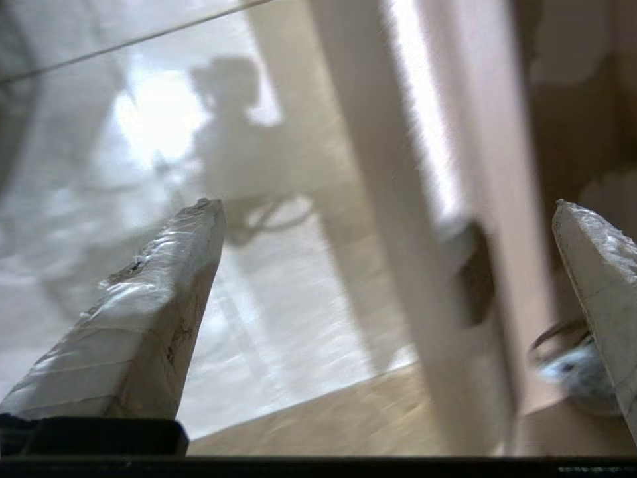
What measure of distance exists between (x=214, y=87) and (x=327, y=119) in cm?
14.0

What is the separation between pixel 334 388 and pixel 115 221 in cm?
39.9

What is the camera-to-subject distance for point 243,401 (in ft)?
2.168

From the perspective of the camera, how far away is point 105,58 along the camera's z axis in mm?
503

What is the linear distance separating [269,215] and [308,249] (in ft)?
0.236

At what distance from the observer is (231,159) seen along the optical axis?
55.6 centimetres

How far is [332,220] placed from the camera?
586 mm

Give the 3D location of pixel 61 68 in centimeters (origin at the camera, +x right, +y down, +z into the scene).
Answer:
(-28.9, -19.3, 50.6)

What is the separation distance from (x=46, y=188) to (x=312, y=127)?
0.338 m

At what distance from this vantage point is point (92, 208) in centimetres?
56.5

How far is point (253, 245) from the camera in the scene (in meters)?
0.593

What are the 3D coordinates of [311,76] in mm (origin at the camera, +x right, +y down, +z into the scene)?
(-8, -197, 520)

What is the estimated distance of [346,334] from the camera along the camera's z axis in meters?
0.645

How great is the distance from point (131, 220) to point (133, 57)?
198 mm

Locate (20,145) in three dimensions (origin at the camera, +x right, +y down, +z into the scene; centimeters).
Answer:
(-35.5, -11.1, 54.0)

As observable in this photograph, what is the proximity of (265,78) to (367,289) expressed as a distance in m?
0.316

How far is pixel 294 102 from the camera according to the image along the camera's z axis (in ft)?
1.742

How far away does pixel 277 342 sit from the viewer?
24.96 inches
